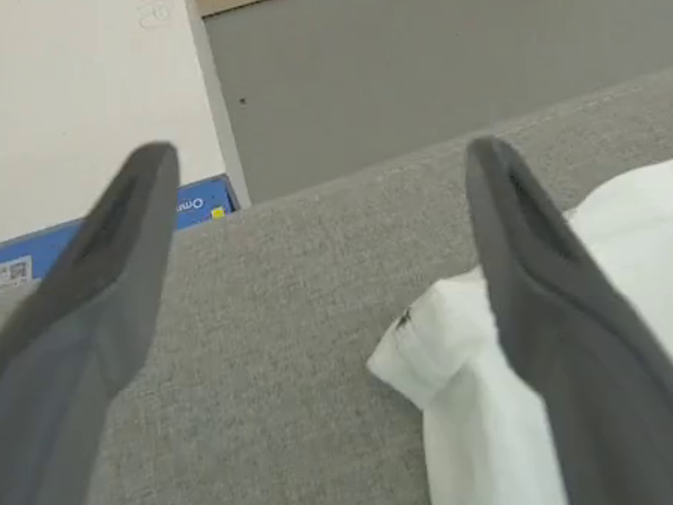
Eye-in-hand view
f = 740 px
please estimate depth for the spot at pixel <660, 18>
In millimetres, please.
725

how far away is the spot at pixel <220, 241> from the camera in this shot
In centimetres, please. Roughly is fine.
27

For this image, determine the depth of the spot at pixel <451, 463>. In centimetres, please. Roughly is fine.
22

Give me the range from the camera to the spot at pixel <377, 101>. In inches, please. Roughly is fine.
28

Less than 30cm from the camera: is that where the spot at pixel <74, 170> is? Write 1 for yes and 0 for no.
0

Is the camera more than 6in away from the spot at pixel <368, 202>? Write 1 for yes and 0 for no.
1

